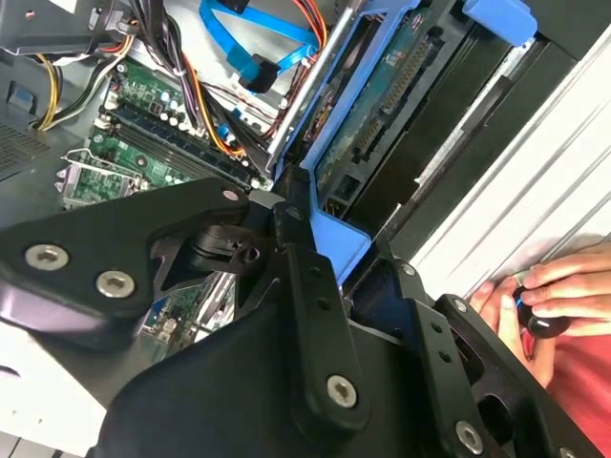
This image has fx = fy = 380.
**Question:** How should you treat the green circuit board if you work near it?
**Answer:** Gently, without pressing or scraping it

**Question:** Between point (33, 233) and point (516, 109), how much farther out is the latter, in centimetres? Roughly is fine.
**Answer:** 12

**Question:** Answer this for the image: point (311, 350) closer to the camera than the spot located at (382, 125)? (yes/no)
**Answer:** Yes.

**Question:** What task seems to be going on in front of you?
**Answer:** You seem to be working on the inside of an open computer while a person stands nearby.

**Question:** At what distance from the camera does point (291, 274) appear, in centimetres? Roughly is fine.
**Answer:** 8

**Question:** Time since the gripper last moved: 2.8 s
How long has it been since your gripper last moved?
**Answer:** It has been 2.8 s since my gripper last moved.

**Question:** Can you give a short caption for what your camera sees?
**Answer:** A black robotic gripper reaches over the exposed parts of an open computer case.

